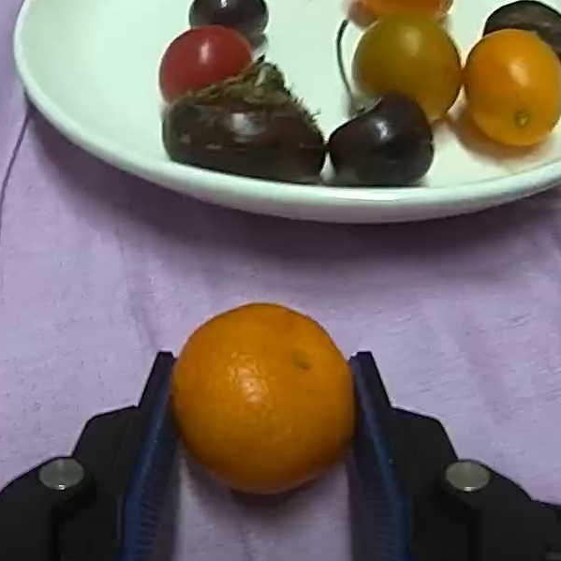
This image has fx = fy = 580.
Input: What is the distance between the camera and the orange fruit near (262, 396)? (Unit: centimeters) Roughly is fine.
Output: Around 10 cm.
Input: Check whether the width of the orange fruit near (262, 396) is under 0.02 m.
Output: No.
